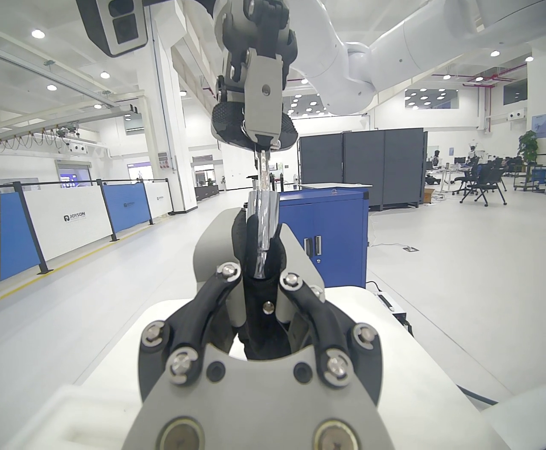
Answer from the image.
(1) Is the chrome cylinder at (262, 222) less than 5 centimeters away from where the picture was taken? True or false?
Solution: False
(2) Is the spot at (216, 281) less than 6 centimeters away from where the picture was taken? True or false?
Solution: False
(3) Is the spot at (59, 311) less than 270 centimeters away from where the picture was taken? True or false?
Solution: True
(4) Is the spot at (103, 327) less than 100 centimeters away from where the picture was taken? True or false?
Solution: False
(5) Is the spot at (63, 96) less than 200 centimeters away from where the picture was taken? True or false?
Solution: False
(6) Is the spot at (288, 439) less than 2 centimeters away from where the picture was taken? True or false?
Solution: False
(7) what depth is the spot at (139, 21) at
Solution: About 12.8 centimeters
